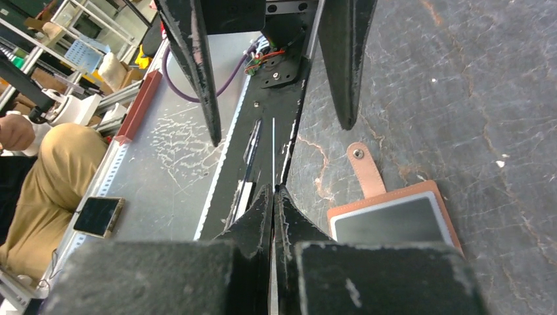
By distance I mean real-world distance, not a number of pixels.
**Question:** The spot at pixel column 111, row 118 and the spot at pixel column 329, row 81: distance?
**Answer:** 768 mm

**Question:** What distance separates the spot at pixel column 42, row 184 from the camera?
**Answer:** 820 mm

**Question:** distance camera the spot at pixel column 278, row 54
**Answer:** 459 mm

**Question:** From the camera, how far is the spot at pixel column 445, row 174?
**Answer:** 248 mm

**Question:** is the spot at pixel column 111, row 118 more distant from the lens than the spot at pixel column 329, row 81
(Y/N)
**Answer:** Y

